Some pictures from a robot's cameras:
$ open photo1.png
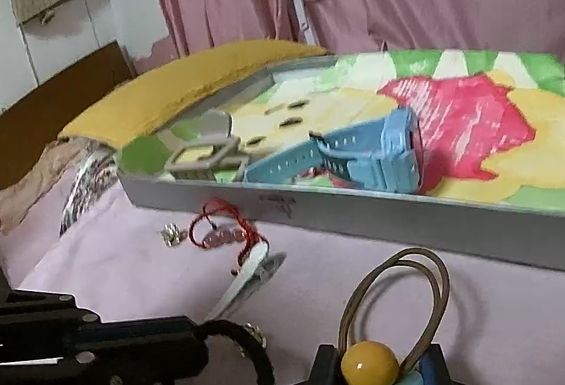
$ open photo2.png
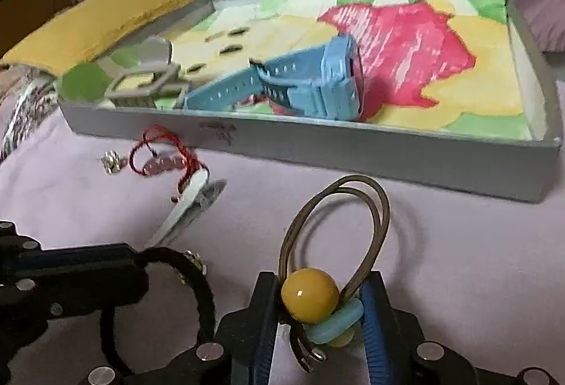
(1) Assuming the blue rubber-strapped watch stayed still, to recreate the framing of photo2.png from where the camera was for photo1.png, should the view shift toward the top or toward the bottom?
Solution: toward the bottom
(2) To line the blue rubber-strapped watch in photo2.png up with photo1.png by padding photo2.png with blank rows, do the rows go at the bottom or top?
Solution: top
